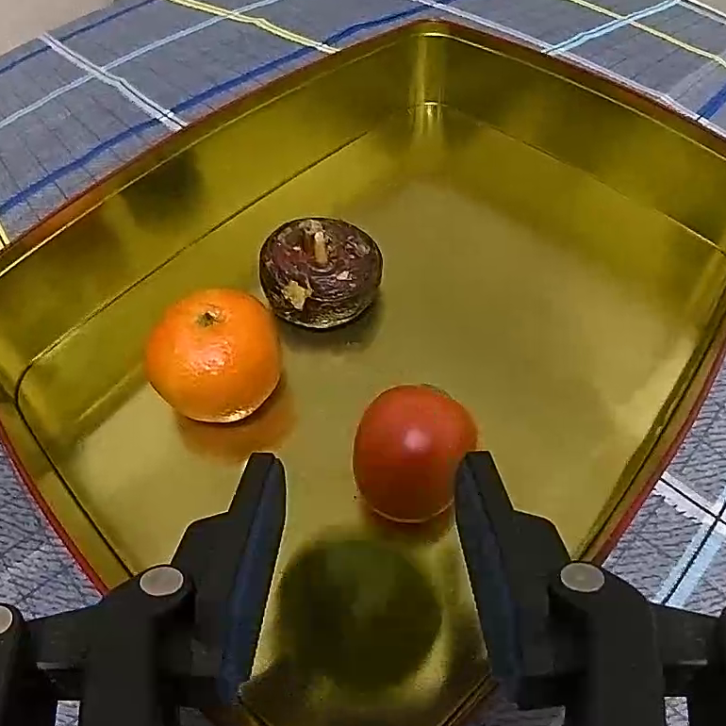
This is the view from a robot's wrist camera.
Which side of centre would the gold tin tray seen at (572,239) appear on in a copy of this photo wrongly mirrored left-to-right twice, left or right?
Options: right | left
right
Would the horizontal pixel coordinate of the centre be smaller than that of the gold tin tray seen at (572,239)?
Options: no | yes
yes
